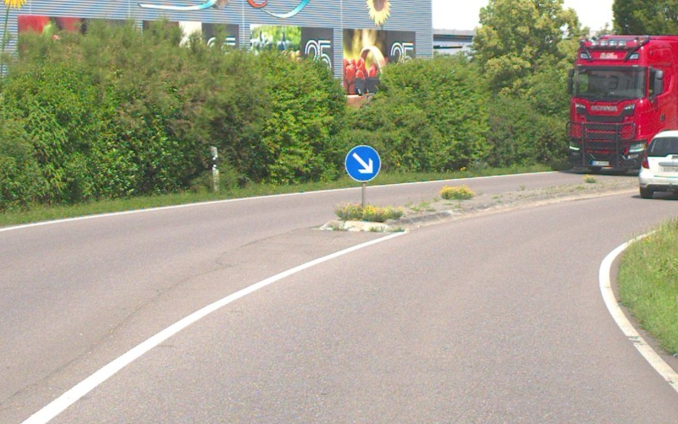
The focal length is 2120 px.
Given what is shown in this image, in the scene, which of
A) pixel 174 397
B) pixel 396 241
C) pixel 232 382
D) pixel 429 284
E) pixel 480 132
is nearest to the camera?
pixel 174 397

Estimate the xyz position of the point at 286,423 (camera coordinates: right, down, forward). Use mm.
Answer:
(-293, 1157, 11724)

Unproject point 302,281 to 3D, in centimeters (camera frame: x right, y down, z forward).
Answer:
(-40, 75, 2319)

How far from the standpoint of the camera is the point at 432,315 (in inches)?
759

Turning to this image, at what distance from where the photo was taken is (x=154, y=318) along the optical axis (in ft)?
59.0

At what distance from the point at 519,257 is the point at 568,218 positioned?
1071 cm

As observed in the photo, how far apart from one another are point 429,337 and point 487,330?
82 centimetres

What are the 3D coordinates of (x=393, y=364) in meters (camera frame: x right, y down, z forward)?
(0.38, 1.07, 15.01)

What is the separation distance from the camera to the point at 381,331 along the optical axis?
1753 cm

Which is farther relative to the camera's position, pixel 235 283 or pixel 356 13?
pixel 356 13

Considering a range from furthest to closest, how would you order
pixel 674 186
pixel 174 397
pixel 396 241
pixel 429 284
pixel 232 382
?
pixel 674 186 → pixel 396 241 → pixel 429 284 → pixel 232 382 → pixel 174 397

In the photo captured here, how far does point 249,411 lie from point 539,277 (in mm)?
13010

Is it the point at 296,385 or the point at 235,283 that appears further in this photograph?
the point at 235,283

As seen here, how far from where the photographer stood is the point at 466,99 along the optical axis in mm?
56941

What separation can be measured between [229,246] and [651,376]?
14720 mm

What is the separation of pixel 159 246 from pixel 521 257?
192 inches

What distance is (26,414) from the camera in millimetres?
11646

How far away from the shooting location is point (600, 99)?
199ft

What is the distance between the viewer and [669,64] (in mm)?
59577

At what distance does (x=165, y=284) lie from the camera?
864 inches

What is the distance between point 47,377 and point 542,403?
10.4 ft

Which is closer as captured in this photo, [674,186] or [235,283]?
[235,283]

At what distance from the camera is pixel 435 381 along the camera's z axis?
14.0 metres
